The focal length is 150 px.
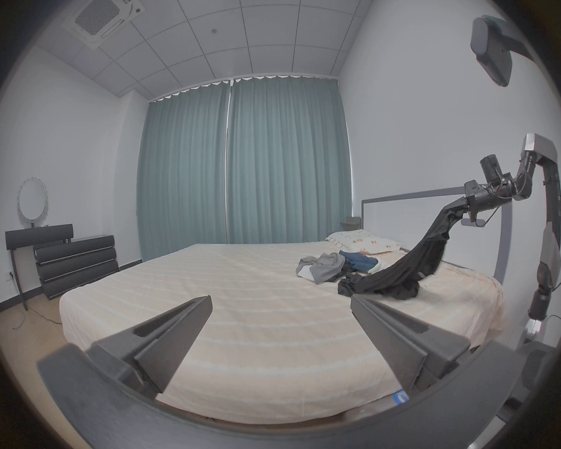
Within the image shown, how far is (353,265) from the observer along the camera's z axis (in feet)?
2.40

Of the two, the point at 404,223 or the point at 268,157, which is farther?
the point at 268,157

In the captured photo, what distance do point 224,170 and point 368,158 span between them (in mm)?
1777

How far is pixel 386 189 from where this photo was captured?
1.21 meters

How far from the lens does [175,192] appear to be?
6.224 feet

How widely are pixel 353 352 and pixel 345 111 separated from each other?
2602mm

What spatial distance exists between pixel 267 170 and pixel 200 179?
932mm

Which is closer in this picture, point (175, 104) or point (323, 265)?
point (323, 265)

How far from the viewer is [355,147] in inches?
67.31

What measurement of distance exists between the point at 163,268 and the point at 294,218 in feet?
4.99

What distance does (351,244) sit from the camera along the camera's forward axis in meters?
1.11

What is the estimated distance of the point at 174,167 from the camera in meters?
1.87

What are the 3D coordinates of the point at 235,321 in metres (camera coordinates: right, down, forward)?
(-0.136, 0.297, 0.407)

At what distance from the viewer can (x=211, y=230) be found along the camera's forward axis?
6.380 ft

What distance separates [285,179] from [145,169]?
2244mm

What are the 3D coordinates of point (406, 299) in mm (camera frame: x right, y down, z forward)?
(466, 277, 423)

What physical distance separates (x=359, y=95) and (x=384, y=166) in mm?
1013

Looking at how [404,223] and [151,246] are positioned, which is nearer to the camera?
[404,223]

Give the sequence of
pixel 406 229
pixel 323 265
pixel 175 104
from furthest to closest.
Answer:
1. pixel 175 104
2. pixel 406 229
3. pixel 323 265

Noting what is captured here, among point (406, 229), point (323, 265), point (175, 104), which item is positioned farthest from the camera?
point (175, 104)

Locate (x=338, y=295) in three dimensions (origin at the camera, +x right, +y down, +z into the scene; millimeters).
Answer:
(228, 279, 535)

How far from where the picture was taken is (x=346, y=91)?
63.39 inches

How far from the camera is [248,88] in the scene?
1.80 m
